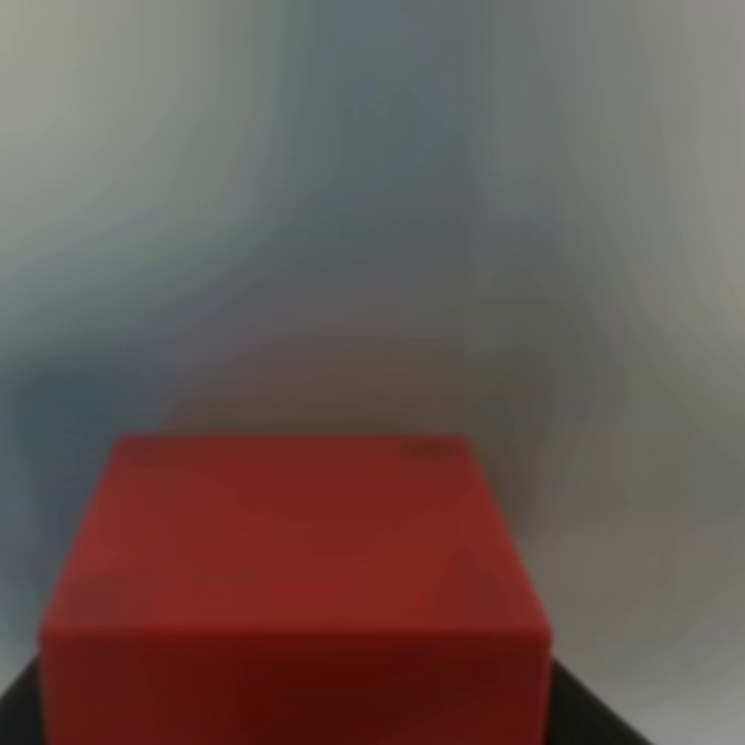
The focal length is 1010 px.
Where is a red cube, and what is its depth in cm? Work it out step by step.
Location: (292, 623)
Endpoints: (44, 619), (546, 619)
Size in pixels = 546 - 44 = 502 px
True size ≈ 4.3 cm
Depth = focal length × true size / size in pixels = 1010 × 4.3 / 502 = 8.7 cm
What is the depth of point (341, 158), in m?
0.108
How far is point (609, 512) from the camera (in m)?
0.124
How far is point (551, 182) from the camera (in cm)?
10.8
